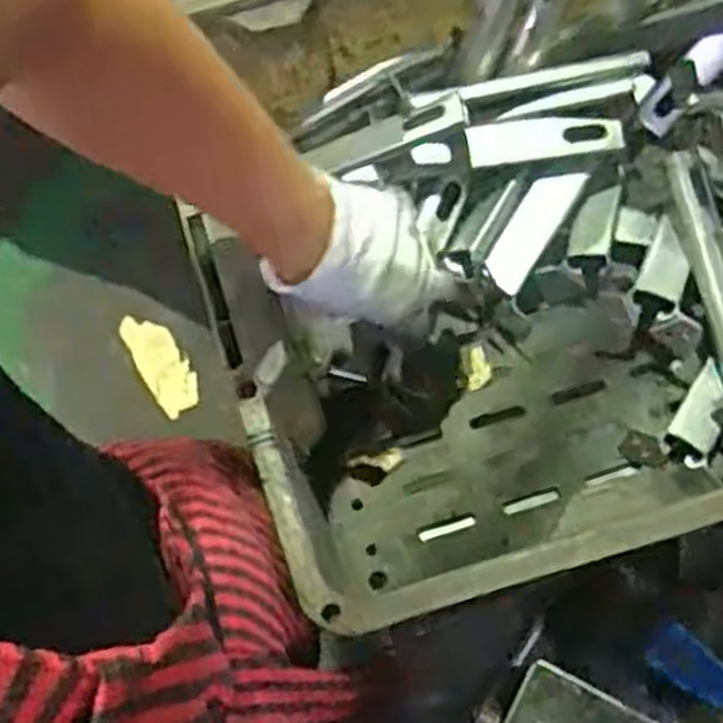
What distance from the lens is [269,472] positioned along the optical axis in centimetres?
47.8

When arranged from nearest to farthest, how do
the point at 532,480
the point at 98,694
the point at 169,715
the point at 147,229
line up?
the point at 98,694, the point at 169,715, the point at 532,480, the point at 147,229

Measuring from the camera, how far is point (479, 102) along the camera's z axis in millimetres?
629

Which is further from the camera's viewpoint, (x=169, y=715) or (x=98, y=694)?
(x=169, y=715)

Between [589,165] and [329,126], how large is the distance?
182 mm

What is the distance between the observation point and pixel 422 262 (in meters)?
0.547

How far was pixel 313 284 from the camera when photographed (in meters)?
0.507

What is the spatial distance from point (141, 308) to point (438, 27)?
2.671 feet

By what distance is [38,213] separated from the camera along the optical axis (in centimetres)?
131.2

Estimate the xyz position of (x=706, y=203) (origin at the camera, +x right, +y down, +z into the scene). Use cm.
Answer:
(22.6, -10.3, 61.5)

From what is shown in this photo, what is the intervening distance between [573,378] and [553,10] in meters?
0.250

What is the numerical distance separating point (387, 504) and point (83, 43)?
0.355 metres

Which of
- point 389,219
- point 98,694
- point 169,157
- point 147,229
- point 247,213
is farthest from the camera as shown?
point 147,229

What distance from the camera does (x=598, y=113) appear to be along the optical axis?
2.089ft

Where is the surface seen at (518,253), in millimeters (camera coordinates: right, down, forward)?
(106, -73, 636)

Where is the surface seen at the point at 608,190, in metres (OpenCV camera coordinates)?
(0.171, -0.118, 0.652)

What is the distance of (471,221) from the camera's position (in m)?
0.641

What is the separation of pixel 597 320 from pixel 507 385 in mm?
77

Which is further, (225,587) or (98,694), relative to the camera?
(225,587)

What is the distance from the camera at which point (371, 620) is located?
1.482 ft

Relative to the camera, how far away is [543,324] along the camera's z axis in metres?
0.650

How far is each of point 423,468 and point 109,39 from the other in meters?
0.355

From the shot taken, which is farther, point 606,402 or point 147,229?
point 147,229
